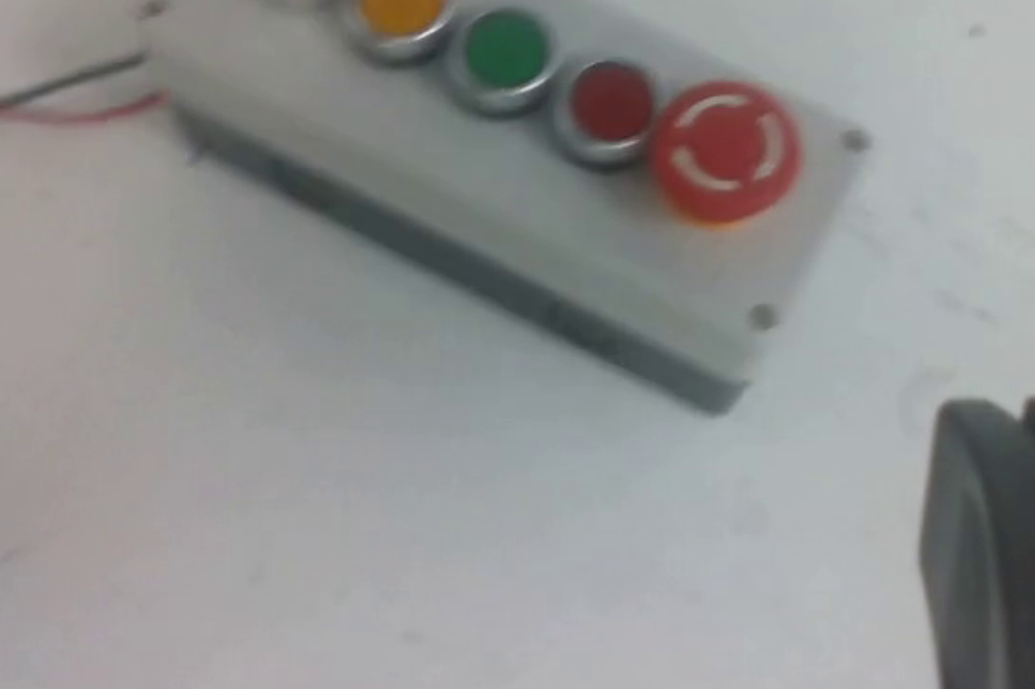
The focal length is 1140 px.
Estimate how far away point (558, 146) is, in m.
0.32
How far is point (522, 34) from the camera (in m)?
0.32
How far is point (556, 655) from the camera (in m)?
0.32
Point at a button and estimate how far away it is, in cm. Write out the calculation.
Location: (728, 144)
Edge pixels: (655, 178), (794, 122)
Size in pixels = √((794 - 655)² + (178 - 122)²) = 150 px
True size ≈ 4.1 cm
Distance = focal length · true size / size in pixels = 1140 · 4.1 / 150 = 31.2 cm
